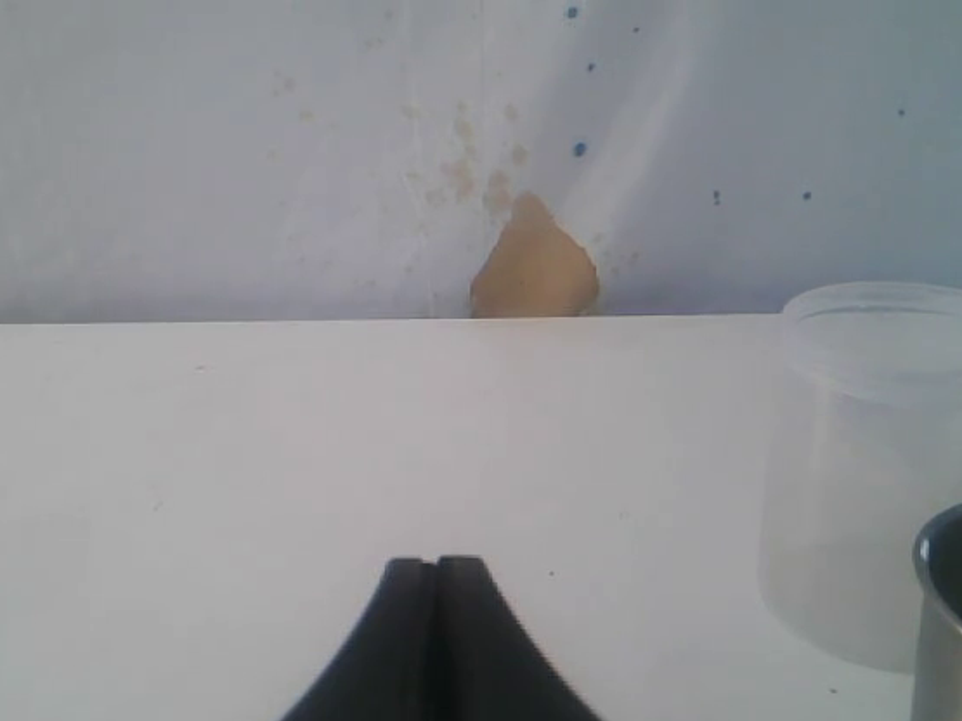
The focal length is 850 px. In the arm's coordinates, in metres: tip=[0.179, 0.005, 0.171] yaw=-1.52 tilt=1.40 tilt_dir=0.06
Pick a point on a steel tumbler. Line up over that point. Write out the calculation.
Steel tumbler: pixel (947, 676)
Going straight down, the gripper lands: below the picture
Gap right in the picture ≈ 0.130 m
Gap up in the picture ≈ 0.067 m
Picture right, in the arm's axes = (cos(yaw), sin(yaw)) = (cos(-1.52), sin(-1.52)) = (0.051, -0.999)
Picture up, in the arm's axes = (-sin(yaw), cos(yaw)) = (0.999, 0.051)
Move = gap right · picture right + gap up · picture up = 0.130 · (0.051, -0.999) + 0.067 · (0.999, 0.051) = (0.074, -0.126) m
Target = tip + move = (0.179, 0.005) + (0.074, -0.126) = (0.253, -0.121) m
Length of the move = √(0.074² + (-0.126)²) = 0.146 m
Lined up to begin with (within 0.02 m)? 0.146 ≥ 0.02, so no
